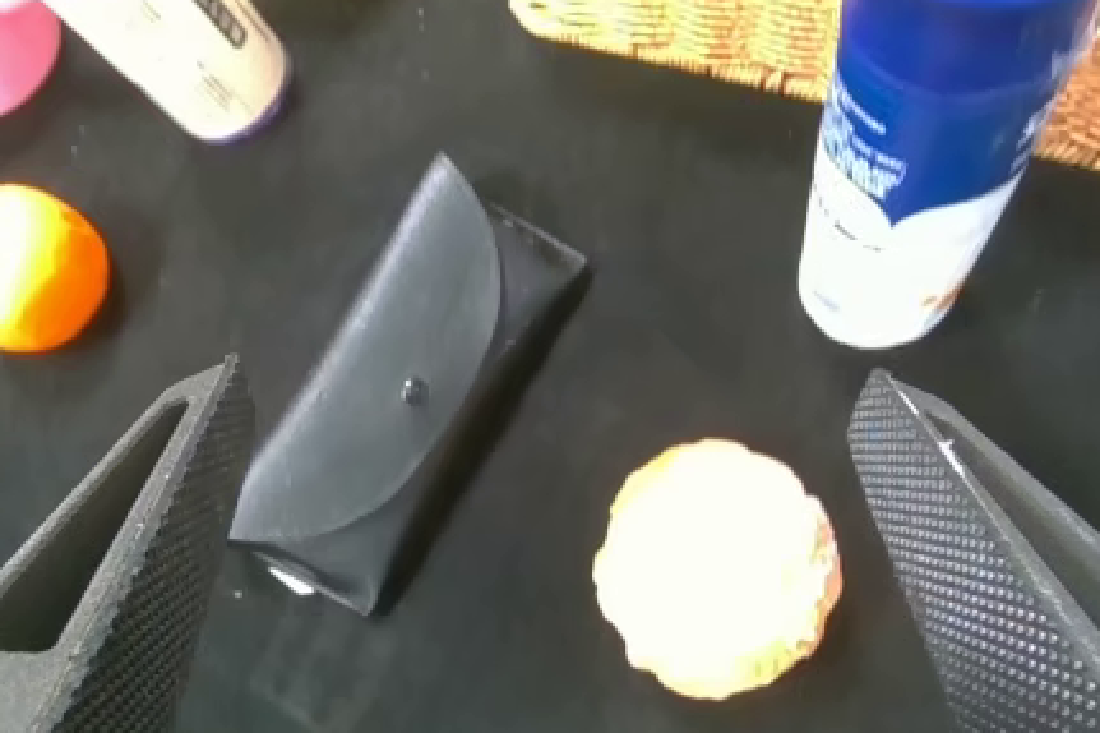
A hand sweeping in sideways from the right side of the frame would come level with which one first, the black pouch or the bottle at pixel 963,42?
A: the bottle
B: the black pouch
=> A
In a frame centered on the bottle at pixel 963,42 with image x pointing right, is the x coordinate of the black pouch positive or negative?
A: positive
B: negative
=> B
Adding atmospheric haze in post, where far objects fade toward gray, which of the black pouch or the bottle at pixel 963,42 would keep more of its original color?
A: the black pouch
B: the bottle
=> B
Suppose a leash fixed at the camera lets a toy go as far as the black pouch at most. Could the toy get to the bottle at pixel 963,42?
A: yes
B: no
=> A
